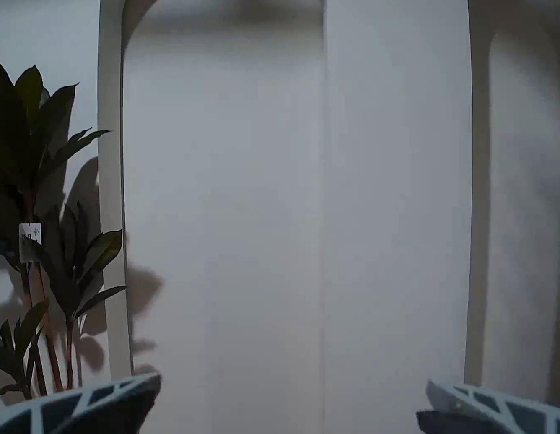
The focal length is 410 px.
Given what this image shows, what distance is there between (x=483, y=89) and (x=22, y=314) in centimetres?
196.1

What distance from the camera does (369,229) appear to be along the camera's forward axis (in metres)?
1.392

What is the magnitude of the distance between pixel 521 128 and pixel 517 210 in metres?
0.327

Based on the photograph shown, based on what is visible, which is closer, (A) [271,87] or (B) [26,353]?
(B) [26,353]

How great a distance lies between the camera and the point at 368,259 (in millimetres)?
1391

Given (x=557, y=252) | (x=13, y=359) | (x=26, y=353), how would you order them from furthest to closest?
(x=557, y=252)
(x=26, y=353)
(x=13, y=359)

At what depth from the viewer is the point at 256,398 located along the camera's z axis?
158.5 cm

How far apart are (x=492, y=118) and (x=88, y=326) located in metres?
1.727

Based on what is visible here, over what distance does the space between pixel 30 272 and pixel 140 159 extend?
58.3 cm

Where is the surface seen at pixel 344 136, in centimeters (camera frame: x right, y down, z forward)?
(21.8, -27.5, 139.8)

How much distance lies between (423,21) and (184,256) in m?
1.221

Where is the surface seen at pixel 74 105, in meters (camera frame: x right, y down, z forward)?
(-0.722, -0.402, 1.432)

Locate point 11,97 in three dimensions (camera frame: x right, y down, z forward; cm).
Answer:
(-77.2, -35.4, 113.5)

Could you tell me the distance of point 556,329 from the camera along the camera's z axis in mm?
1537

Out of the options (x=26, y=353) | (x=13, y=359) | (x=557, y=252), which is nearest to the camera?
(x=13, y=359)

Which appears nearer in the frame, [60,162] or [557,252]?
[60,162]

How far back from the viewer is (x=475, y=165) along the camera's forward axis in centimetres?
156.5

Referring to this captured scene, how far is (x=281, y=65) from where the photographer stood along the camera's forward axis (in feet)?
5.234

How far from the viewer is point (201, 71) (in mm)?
1610

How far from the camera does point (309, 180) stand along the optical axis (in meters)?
1.584

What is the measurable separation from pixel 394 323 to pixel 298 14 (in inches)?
47.79

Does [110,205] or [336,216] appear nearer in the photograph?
[336,216]

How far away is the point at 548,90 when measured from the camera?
155.7 cm
